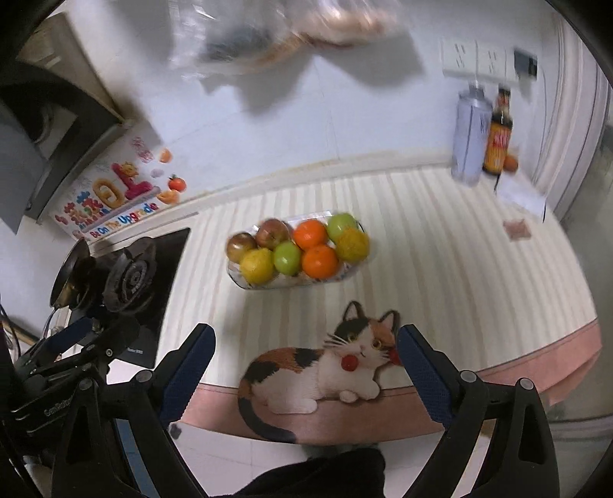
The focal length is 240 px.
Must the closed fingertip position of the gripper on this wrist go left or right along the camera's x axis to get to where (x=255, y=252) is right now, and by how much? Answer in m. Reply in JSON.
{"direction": "left", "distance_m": 0.090}

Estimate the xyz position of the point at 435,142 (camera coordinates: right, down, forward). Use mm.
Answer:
(322, -293, 468)

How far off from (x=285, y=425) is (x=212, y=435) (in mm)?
1090

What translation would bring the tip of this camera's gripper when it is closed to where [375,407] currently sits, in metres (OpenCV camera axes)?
(0.103, 0.180, 0.161)

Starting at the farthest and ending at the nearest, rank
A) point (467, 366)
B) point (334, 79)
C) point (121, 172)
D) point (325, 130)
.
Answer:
point (121, 172) → point (325, 130) → point (334, 79) → point (467, 366)

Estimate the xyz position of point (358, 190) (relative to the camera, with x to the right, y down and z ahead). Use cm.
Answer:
(12.7, -16.5, 53.2)

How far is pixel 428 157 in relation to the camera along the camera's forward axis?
498 mm

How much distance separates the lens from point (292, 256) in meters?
0.413

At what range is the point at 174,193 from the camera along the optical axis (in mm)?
613

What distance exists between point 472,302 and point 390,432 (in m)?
0.250

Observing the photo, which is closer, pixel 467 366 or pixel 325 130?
pixel 467 366

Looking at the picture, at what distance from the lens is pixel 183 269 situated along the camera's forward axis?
1.802ft

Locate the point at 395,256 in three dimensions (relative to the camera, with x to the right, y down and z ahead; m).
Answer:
(0.167, -0.007, 0.416)

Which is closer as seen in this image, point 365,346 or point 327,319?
point 365,346

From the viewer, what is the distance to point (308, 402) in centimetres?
32.0

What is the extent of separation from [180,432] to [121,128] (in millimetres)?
1526

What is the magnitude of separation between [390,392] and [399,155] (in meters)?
0.513

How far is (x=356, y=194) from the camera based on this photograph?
0.527 m

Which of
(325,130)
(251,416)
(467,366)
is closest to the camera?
(467,366)

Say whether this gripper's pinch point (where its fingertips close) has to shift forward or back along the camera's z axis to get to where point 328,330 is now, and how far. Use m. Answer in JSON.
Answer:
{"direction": "forward", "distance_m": 0.250}

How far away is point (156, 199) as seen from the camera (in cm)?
62.7

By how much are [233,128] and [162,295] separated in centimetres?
43.8

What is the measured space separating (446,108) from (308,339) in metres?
0.571

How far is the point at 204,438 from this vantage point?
968 mm

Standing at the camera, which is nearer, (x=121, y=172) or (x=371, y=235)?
(x=371, y=235)

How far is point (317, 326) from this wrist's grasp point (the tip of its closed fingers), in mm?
270

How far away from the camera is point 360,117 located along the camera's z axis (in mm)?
440
